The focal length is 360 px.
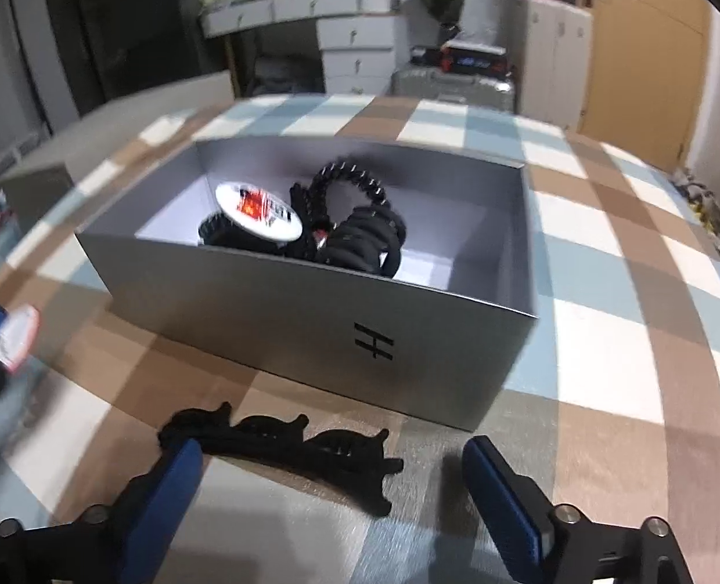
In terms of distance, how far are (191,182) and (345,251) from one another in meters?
0.128

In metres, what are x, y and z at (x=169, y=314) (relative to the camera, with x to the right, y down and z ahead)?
(-0.084, 0.008, 0.142)

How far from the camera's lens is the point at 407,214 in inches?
7.20

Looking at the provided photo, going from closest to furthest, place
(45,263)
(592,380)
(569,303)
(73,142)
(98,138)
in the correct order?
(592,380) < (569,303) < (45,263) < (98,138) < (73,142)

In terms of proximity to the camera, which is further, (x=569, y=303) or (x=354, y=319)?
(x=569, y=303)

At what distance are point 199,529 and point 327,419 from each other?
65 millimetres

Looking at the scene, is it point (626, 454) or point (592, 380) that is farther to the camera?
point (592, 380)

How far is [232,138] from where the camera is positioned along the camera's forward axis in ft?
0.597

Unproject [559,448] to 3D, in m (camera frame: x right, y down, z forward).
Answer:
(0.081, 0.059, 0.117)

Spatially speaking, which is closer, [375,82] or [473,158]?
[473,158]

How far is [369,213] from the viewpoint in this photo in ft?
0.487

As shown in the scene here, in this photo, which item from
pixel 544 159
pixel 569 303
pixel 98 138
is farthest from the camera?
pixel 98 138

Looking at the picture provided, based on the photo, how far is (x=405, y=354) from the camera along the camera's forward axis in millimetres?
106

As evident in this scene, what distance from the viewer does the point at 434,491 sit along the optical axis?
0.357 ft

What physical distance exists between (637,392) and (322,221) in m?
0.181

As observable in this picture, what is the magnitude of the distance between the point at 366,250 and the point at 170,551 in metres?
0.135

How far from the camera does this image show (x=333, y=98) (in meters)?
0.468

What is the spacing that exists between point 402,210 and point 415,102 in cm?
34.6

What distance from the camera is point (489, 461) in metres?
0.091

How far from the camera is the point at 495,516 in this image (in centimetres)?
7.9

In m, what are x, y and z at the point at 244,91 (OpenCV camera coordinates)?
(-0.648, -1.213, 1.804)

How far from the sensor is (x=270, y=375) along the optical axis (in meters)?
0.146

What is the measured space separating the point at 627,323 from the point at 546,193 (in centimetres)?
13.6
